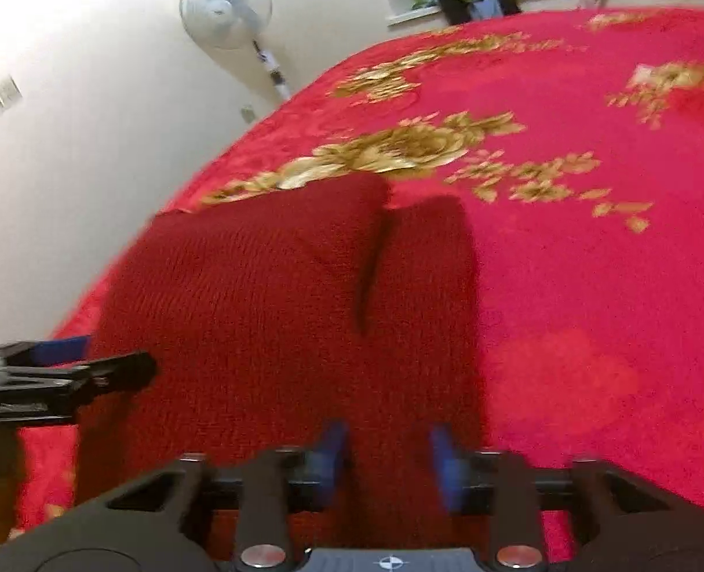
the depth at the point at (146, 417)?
The camera is 201 millimetres from the point at (146, 417).
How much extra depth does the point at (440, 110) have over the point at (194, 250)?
Around 315 millimetres deeper.
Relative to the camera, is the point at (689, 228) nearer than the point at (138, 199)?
Yes
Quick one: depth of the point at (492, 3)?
Looks like 1501 millimetres.
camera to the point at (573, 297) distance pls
Looks like 251 millimetres.
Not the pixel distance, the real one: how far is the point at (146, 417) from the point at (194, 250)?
Estimated: 133 millimetres.
